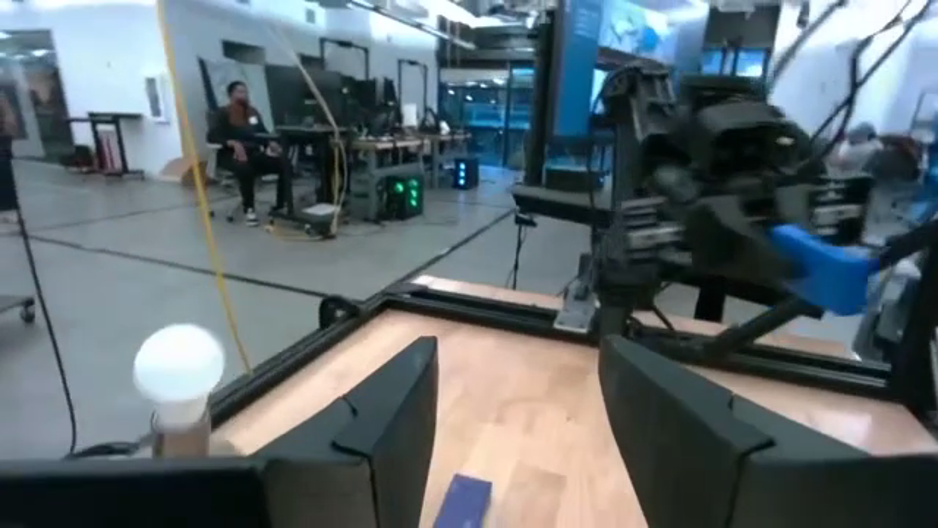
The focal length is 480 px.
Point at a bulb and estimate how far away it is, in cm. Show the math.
Pixel: (181, 357)
Edge pixels: (178, 324), (178, 429)
Span in the image = 429 - 324 = 105 px
True span ~ 8.0 cm
Depth = focal length * true span / span in the image = 480 * 8.0 / 105 = 36.6 cm
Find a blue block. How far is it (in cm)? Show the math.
Pixel: (831, 285)
Edge pixels: (805, 299), (828, 244)
Span in the image = sqrt((828 - 805)**2 + (299 - 244)**2) = 60 px
True span ~ 3.5 cm
Depth = focal length * true span / span in the image = 480 * 3.5 / 60 = 28.0 cm
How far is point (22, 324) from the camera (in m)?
2.573
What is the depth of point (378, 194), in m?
5.026
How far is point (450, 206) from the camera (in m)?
5.671
